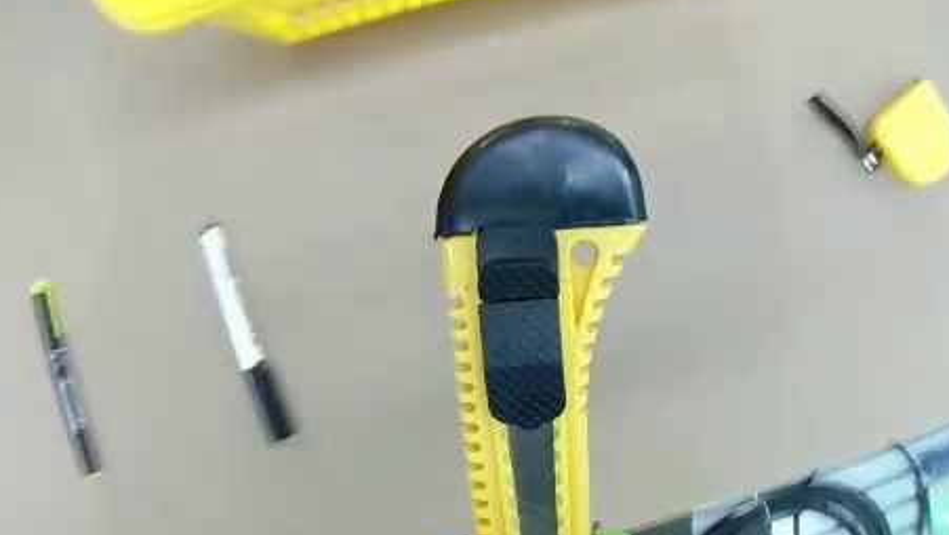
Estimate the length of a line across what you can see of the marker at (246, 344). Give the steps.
Physical size ≈ 13.7 cm
Edge pixels: (204, 228), (282, 439)
Size in pixels = √((282 - 204)² + (439 - 228)²) = 225 px
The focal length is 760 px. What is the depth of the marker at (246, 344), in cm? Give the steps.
Distance from the camera = focal length · physical size / size in pixels = 760 · 13.7 / 225 = 46.3 cm
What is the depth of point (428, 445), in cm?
46.3
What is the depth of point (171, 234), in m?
0.436
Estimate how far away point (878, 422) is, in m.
0.472
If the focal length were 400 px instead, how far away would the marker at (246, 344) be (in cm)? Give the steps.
Distance from the camera = focal length · physical size / size in pixels = 400 · 13.7 / 225 = 24.4 cm
